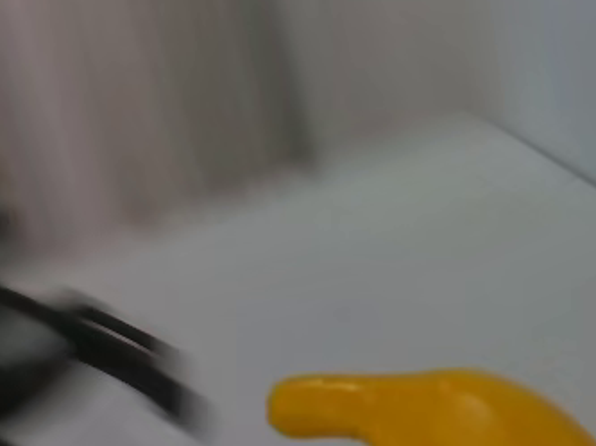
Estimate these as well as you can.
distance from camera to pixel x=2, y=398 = 0.50 m
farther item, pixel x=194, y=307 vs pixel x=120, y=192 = Pixel x=120, y=192
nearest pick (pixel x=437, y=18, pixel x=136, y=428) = Pixel x=136, y=428
